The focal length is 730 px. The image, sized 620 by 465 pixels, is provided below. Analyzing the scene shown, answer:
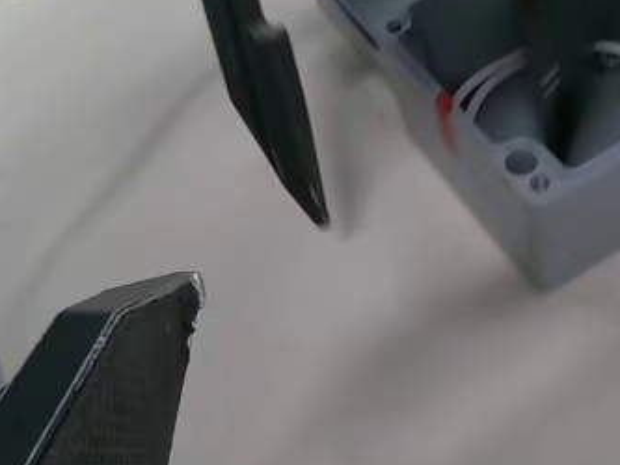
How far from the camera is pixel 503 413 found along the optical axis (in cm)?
16.8

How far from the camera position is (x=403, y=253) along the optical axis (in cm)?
20.1

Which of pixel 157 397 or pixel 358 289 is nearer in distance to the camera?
pixel 157 397

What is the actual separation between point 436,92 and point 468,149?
18mm

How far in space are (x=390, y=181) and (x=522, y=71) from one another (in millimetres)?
51

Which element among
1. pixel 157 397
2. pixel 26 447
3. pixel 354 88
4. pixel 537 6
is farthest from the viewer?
pixel 354 88

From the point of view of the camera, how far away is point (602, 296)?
17.6 centimetres

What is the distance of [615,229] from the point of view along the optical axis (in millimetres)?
172

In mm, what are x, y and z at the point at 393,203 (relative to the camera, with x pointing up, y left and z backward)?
(8, -24, -212)

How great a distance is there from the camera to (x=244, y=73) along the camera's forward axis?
0.182m

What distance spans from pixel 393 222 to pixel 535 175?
59mm

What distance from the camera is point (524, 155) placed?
0.524 ft

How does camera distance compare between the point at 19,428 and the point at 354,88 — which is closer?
the point at 19,428

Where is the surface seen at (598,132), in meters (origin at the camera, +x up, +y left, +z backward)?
(0.027, -0.079, -0.195)

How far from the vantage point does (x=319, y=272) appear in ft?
0.678

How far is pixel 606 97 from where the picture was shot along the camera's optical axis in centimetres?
20.0

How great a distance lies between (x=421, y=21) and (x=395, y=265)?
6.9 centimetres

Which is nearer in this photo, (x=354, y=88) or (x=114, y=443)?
(x=114, y=443)

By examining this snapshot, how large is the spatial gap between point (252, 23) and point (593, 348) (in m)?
0.111

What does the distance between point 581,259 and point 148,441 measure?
0.126m

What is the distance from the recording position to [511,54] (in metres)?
0.220

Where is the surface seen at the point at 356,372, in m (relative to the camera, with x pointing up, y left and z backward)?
(-0.036, -0.012, -0.186)

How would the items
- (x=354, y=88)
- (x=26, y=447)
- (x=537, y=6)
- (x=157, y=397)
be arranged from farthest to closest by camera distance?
(x=354, y=88) → (x=537, y=6) → (x=157, y=397) → (x=26, y=447)
